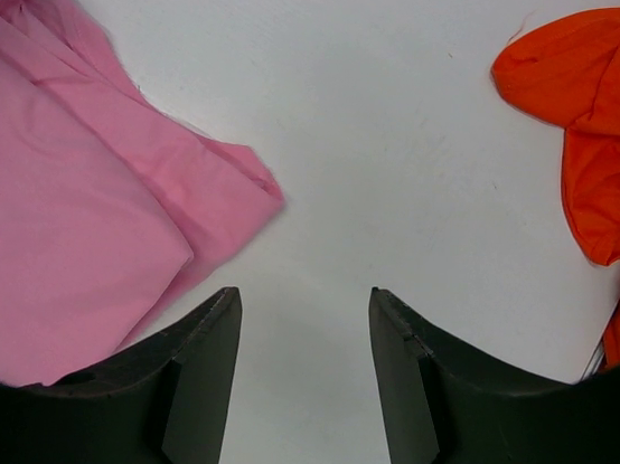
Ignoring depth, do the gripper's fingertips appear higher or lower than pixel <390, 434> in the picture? Higher
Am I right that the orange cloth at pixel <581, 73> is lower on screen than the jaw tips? No
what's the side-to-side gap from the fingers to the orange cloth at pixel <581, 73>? Right 25.4 cm
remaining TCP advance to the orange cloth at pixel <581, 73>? 29.6 cm
